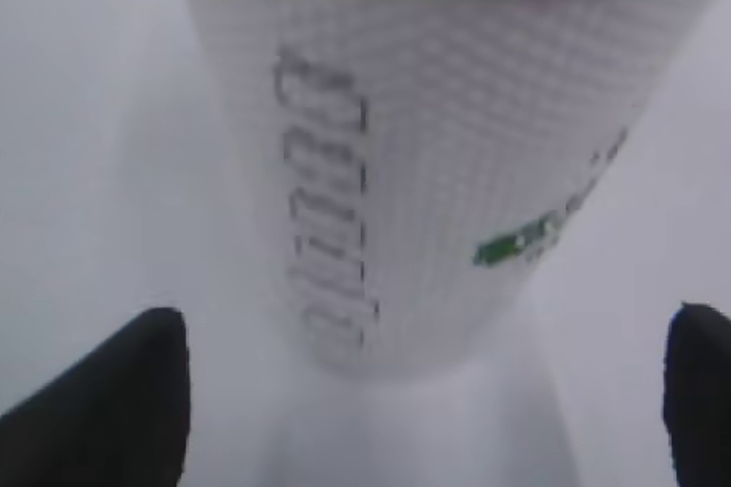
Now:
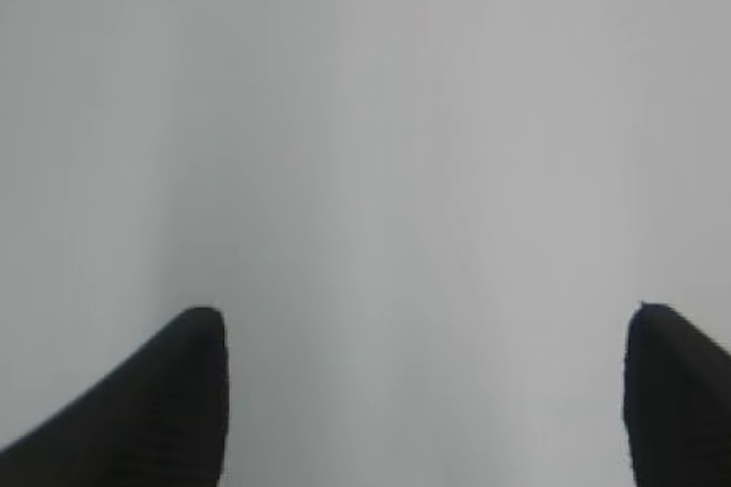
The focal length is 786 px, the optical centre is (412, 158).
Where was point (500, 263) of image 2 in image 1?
out of view
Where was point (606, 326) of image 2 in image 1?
out of view
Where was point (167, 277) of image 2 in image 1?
out of view
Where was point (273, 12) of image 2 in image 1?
out of view
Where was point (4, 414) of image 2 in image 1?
out of view
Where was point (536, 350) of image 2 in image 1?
out of view
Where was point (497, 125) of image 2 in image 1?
out of view
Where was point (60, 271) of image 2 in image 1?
out of view
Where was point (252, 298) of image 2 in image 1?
out of view
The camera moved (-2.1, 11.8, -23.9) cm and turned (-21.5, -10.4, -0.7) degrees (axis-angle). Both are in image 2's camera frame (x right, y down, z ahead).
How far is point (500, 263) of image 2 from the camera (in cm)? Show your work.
Match in image 1: out of view, so can't triangulate
Depth: about 33.1 cm
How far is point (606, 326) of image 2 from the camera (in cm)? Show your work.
Match in image 1: out of view, so can't triangulate
Depth: about 32.0 cm
